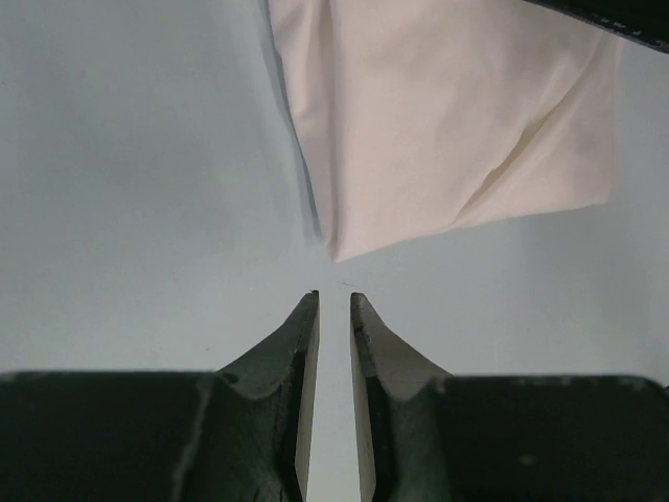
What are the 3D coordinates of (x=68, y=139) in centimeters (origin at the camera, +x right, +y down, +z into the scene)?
(-11.4, -4.8, 17.1)

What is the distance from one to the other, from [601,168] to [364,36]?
0.560 ft

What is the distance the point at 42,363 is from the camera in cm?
19.9

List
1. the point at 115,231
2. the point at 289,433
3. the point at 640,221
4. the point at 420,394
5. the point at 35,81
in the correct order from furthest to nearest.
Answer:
the point at 640,221
the point at 115,231
the point at 35,81
the point at 289,433
the point at 420,394

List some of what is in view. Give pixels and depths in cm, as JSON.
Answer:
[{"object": "white t-shirt", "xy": [450, 126], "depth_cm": 19.7}]

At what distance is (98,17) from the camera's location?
0.160m

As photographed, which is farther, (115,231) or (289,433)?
(115,231)

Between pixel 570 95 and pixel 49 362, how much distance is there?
0.976 feet

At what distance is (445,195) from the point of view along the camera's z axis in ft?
0.684

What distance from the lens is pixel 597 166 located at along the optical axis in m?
0.242

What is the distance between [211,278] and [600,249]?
0.946ft

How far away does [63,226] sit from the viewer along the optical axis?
181 millimetres

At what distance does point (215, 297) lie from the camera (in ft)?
0.718

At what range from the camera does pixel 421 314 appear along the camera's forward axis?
0.897ft

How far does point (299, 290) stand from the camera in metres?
0.235

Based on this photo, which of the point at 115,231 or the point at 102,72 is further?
the point at 115,231

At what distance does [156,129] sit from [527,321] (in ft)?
0.933

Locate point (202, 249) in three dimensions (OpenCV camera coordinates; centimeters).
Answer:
(-6.9, -0.3, 20.7)
